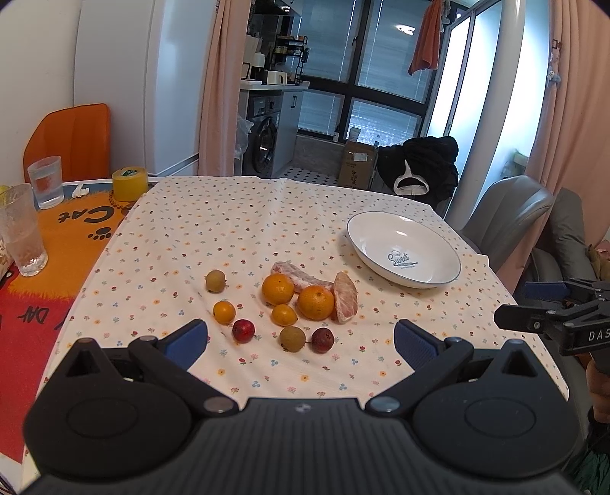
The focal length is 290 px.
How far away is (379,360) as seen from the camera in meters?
0.300

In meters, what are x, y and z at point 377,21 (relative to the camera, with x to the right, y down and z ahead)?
(0.742, -2.311, 2.027)

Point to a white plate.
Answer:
[365,243]

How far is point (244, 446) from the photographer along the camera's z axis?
4.5cm

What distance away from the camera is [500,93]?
3.163 feet

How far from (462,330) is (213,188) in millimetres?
545

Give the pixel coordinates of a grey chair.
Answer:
(507,217)

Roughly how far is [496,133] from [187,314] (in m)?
1.496

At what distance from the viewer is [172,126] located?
3.152 ft

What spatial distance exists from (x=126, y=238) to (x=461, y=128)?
6.311 feet

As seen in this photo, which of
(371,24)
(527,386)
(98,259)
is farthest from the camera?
(371,24)

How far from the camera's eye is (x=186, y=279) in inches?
13.11

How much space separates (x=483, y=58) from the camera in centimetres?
113.3

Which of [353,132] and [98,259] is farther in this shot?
[353,132]

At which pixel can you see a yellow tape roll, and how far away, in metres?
(129,184), 0.477 metres

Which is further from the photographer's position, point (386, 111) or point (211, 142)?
point (386, 111)

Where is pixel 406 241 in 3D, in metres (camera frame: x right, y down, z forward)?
(0.197, -0.025, 0.511)

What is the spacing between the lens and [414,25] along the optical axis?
193.7cm

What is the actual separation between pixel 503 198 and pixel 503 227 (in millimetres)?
188

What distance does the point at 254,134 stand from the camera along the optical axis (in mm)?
1754
